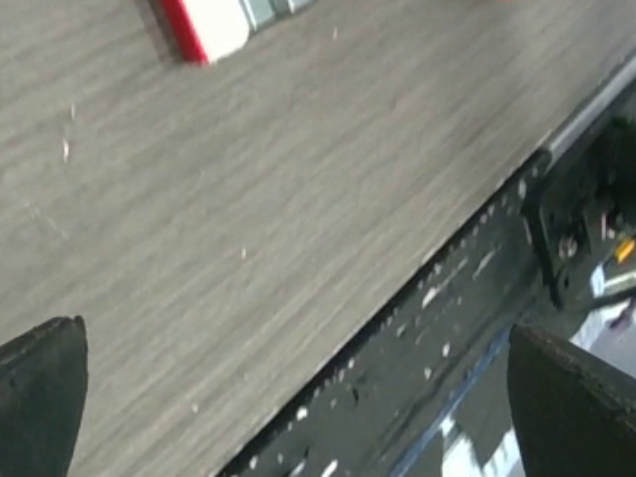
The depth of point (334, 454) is 30 cm.
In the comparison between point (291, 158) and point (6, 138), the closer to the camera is point (6, 138).
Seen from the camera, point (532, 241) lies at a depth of 41 cm.
